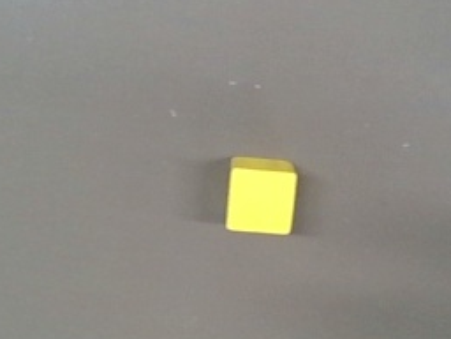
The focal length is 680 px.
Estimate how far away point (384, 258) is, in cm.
58.6
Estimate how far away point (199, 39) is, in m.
0.550
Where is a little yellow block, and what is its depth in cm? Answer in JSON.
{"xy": [263, 184], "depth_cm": 52.5}
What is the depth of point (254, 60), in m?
0.553
